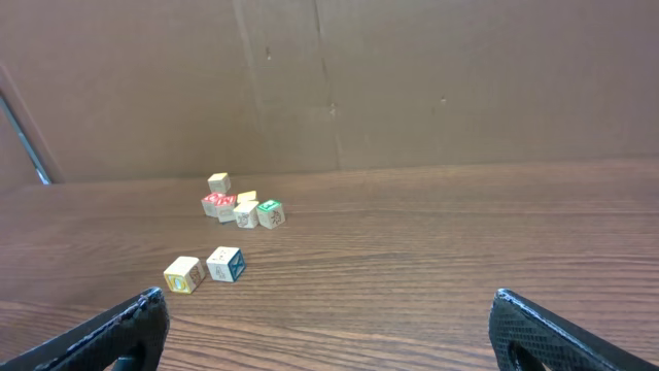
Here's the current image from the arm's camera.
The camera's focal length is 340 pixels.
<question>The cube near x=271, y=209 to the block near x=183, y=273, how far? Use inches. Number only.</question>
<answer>5.9</answer>
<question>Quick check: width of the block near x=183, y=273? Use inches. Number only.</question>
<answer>1.9</answer>
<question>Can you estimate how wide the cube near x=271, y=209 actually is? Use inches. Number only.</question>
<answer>1.5</answer>
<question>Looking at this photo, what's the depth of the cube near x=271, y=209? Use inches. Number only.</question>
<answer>19.3</answer>
